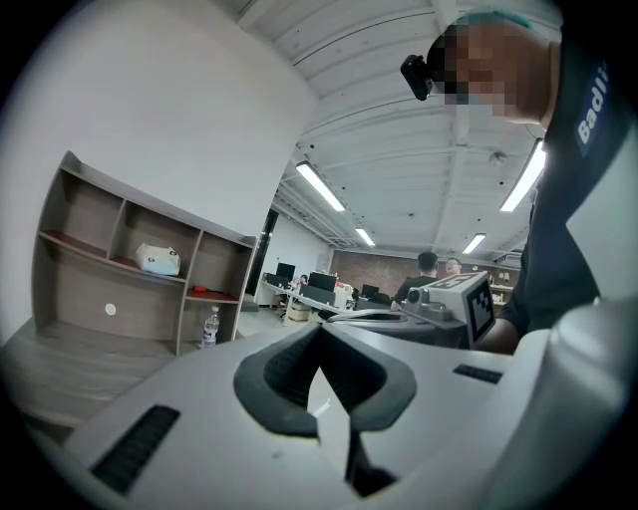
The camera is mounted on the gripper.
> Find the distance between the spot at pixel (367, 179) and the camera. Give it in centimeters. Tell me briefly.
The spot at pixel (367, 179) is at a depth of 234.6 cm.
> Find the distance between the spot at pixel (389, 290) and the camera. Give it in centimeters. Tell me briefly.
The spot at pixel (389, 290) is at a depth of 458.9 cm.
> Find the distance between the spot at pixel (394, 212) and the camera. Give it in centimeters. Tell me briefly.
The spot at pixel (394, 212) is at a depth of 308.1 cm.
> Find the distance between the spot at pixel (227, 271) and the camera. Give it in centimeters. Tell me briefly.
The spot at pixel (227, 271) is at a depth of 71.7 cm.
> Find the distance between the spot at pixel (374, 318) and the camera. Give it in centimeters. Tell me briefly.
The spot at pixel (374, 318) is at a depth of 17.6 cm.
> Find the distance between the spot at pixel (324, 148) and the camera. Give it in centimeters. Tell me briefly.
The spot at pixel (324, 148) is at a depth of 191.5 cm.
